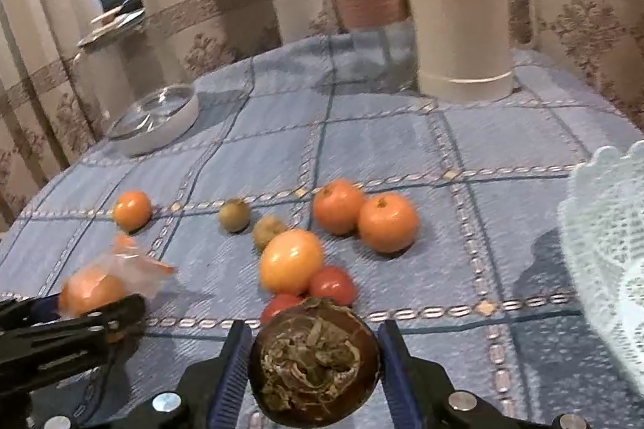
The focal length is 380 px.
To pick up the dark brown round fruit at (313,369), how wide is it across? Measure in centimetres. Roughly 4.0 centimetres.
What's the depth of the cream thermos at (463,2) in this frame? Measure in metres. 0.315 metres.
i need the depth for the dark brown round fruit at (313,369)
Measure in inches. About 4.0 inches.
